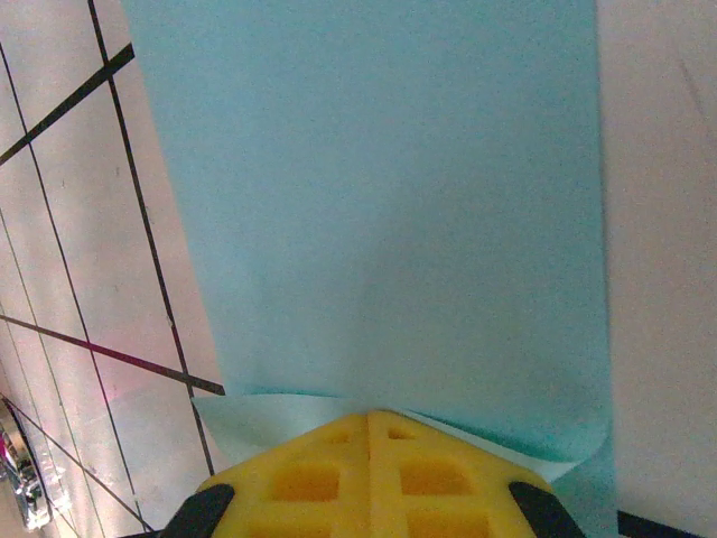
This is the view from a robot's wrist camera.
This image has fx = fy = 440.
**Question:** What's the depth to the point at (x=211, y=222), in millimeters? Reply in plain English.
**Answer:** Depth: 115 mm.

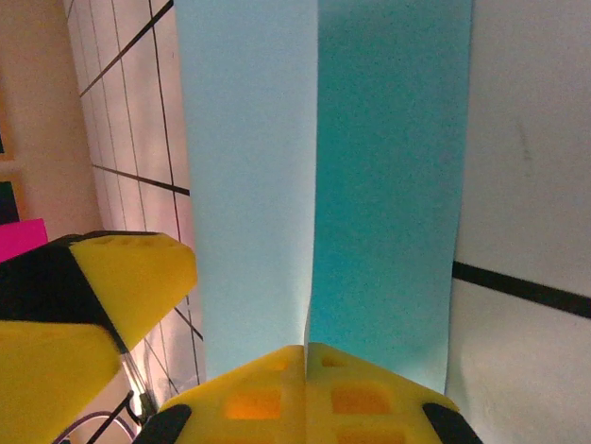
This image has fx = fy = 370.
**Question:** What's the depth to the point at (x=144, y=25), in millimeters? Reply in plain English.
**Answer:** Depth: 237 mm.

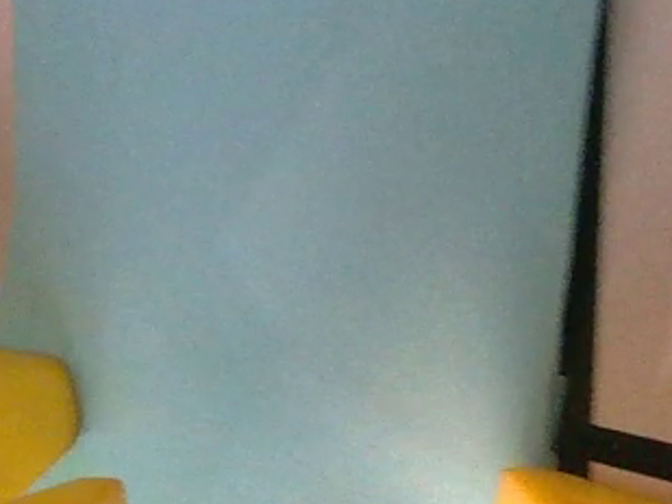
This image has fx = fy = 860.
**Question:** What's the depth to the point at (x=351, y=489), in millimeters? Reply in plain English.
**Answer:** Depth: 113 mm.

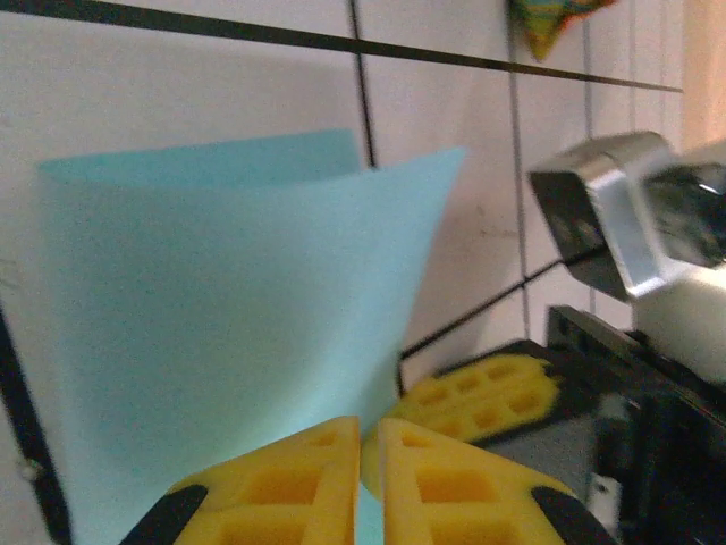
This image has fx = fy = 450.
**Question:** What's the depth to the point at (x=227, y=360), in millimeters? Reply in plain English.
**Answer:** Depth: 108 mm.

